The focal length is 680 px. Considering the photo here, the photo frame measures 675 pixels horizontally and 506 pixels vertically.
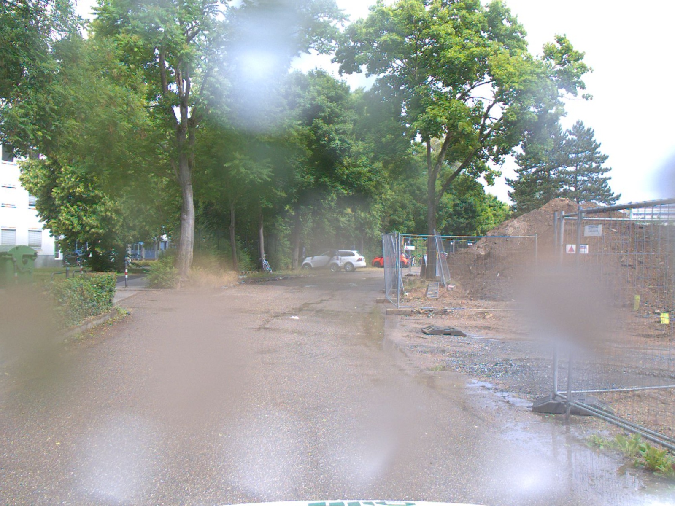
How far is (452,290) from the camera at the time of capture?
76.8 ft

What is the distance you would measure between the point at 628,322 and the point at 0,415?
550 inches

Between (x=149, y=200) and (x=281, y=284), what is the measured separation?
8.20 m

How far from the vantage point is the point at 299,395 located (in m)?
7.92

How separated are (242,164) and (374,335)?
14.0 m

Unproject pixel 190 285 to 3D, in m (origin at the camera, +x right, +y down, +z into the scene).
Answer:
(-5.21, 1.09, 23.97)

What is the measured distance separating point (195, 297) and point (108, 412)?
16145 mm

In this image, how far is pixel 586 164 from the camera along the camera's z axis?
8039cm

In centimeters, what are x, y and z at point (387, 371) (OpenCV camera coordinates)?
(71, 161, 971)

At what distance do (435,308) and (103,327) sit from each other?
9.53 metres

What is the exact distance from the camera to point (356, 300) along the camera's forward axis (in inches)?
874

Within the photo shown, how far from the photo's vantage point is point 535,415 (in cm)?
707

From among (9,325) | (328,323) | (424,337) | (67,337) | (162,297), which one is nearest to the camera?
(9,325)

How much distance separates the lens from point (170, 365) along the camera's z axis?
9.54 metres

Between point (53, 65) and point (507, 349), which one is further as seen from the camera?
point (507, 349)

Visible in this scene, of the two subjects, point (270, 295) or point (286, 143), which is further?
point (286, 143)

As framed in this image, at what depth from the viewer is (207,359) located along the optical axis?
10229 millimetres

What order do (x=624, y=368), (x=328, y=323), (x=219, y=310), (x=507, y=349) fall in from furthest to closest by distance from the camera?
(x=219, y=310)
(x=328, y=323)
(x=507, y=349)
(x=624, y=368)

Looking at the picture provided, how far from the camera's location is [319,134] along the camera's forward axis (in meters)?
34.3

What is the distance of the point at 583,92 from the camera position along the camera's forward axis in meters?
23.9

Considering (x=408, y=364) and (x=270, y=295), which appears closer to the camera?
(x=408, y=364)

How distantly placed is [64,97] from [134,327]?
19.4 feet

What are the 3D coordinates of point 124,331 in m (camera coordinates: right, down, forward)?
(-4.15, 1.46, 13.21)
